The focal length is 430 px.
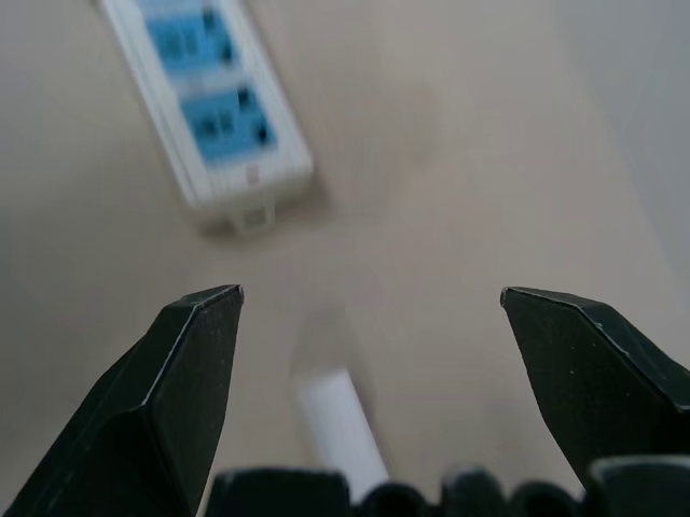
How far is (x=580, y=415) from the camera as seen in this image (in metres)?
0.074

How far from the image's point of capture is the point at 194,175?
0.179 metres

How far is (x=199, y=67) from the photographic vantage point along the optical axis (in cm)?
19.2

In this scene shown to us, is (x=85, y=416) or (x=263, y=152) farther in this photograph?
(x=263, y=152)

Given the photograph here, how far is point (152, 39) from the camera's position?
190mm

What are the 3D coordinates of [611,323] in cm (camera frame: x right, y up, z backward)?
(4.6, -1.1, -7.1)

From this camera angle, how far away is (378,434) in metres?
0.194

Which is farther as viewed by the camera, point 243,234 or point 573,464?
point 243,234

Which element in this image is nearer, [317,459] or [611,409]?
[611,409]

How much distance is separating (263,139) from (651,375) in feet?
0.555

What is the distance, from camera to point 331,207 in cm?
22.3

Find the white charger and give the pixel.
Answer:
[342, 431]

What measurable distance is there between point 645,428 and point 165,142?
0.186m

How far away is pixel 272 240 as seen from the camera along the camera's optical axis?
207 mm

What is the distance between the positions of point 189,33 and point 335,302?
14.4 centimetres

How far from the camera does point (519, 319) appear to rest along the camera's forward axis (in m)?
0.097

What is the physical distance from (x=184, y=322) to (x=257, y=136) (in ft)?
0.449

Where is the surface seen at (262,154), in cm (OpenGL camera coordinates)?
(-3.4, 4.6, -19.1)
